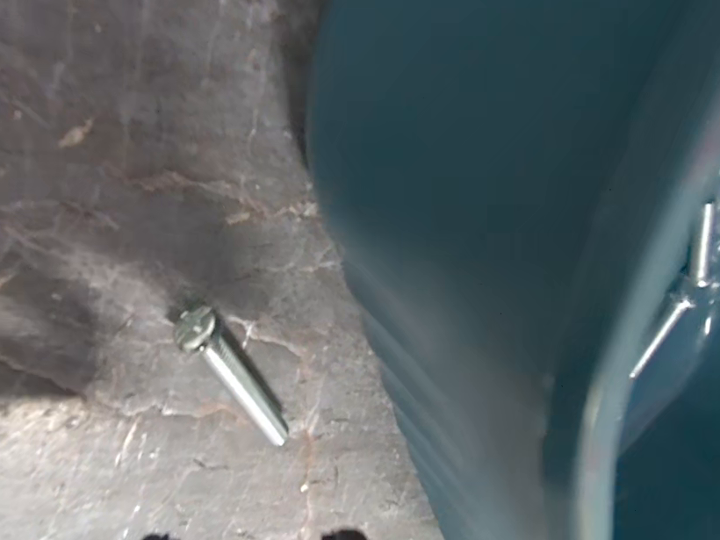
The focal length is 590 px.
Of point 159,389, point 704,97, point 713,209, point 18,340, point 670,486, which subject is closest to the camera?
point 704,97

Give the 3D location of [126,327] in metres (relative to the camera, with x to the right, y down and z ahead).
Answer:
(-0.041, 0.009, 0.097)

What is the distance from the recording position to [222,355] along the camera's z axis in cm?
11.2

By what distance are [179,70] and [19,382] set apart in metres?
0.054

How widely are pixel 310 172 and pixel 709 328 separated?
210 mm

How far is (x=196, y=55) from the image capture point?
85 millimetres

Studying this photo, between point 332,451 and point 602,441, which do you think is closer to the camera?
point 602,441

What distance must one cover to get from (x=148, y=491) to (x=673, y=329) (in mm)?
199

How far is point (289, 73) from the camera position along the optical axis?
97 millimetres

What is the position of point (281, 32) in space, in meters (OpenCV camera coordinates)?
(-0.013, -0.036, 0.093)

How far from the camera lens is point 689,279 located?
234 mm

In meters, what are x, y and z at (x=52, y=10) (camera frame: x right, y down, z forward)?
(-0.040, -0.032, 0.069)

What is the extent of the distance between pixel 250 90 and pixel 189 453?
0.071 metres

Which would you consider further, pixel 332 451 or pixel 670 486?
pixel 670 486

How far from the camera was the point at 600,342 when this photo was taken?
52 millimetres

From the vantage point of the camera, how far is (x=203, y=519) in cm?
13.2

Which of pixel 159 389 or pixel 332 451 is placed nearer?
pixel 159 389

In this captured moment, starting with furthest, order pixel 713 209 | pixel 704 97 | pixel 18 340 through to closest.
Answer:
pixel 713 209 > pixel 18 340 > pixel 704 97

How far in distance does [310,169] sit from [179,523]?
0.079 meters

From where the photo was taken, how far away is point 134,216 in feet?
0.292

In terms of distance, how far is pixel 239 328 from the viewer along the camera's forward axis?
114 mm

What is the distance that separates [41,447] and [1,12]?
68 mm

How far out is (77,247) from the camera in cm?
8.5
